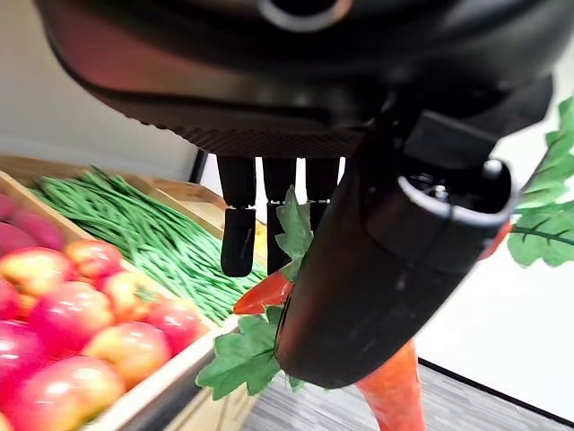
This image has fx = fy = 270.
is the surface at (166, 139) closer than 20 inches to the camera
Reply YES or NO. NO.
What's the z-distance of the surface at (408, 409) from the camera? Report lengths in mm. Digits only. 163
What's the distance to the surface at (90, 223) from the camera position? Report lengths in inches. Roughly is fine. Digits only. 18
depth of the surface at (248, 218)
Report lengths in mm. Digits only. 164
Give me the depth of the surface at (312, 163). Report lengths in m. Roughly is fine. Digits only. 0.14
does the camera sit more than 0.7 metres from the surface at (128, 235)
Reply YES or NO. NO.
